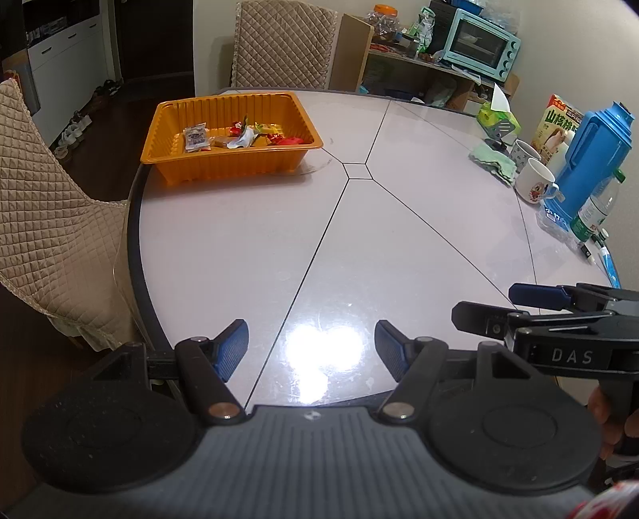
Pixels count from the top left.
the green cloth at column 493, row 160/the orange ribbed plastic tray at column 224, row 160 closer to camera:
the orange ribbed plastic tray
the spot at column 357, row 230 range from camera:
42.7 centimetres
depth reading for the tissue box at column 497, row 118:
71.6 centimetres
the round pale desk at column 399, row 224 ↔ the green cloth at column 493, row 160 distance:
39.6 centimetres
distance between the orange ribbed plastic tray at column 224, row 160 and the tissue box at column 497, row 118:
81.2 centimetres
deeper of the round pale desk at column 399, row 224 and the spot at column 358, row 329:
the round pale desk at column 399, row 224
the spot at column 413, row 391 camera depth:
6.7 centimetres
